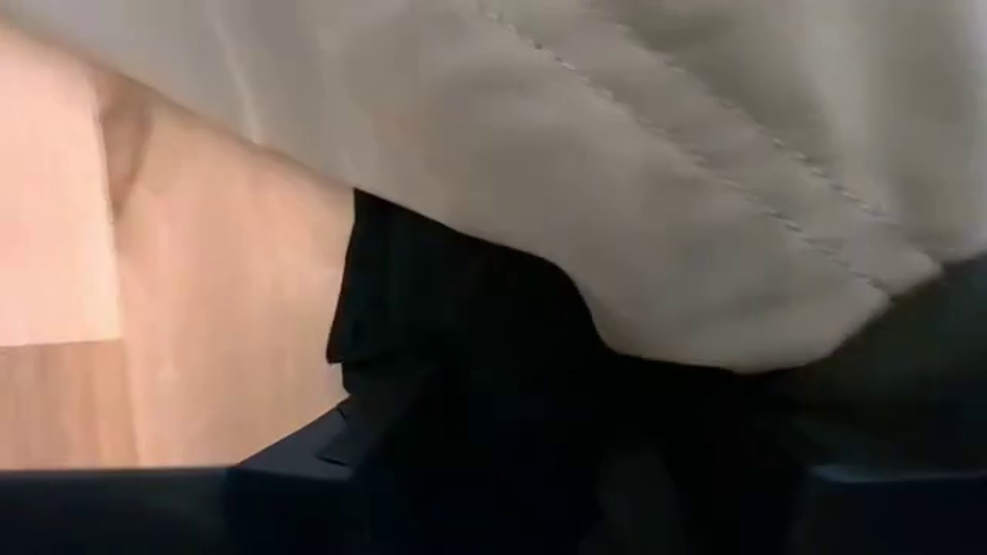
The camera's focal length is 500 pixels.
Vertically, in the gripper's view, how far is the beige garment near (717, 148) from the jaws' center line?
4.7cm up
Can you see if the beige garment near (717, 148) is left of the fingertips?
nope
